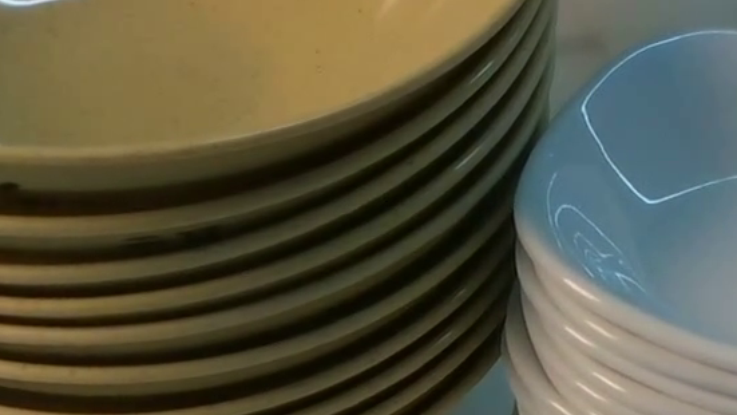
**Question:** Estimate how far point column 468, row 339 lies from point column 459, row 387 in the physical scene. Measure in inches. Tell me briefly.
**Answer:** Looks like 0.6 in.

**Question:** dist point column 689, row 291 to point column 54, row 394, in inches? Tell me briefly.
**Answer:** Roughly 5.9 in.

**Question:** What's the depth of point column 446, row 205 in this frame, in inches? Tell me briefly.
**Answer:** Its depth is about 10.8 in.

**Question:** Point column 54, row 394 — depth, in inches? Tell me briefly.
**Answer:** 10.9 in.

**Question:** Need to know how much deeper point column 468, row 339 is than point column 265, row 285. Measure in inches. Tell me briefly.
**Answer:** About 2.1 in.

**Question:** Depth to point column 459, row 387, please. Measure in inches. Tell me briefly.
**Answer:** Looks like 12.3 in.

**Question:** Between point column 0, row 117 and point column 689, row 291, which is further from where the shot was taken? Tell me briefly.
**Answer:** Point column 0, row 117 is further.

